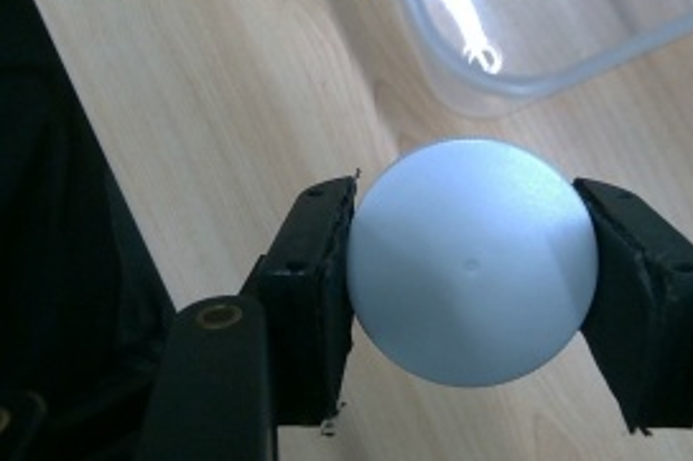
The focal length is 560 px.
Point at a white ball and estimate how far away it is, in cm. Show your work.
Position in the image: (472, 255)
Edge pixels: (347, 263), (597, 263)
Apparent span = 597 - 347 = 250 px
True span ≈ 3.8 cm
Distance = focal length × true span / apparent span = 560 × 3.8 / 250 = 8.5 cm
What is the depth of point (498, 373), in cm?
8.2
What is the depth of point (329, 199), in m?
0.09
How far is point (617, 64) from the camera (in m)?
0.27
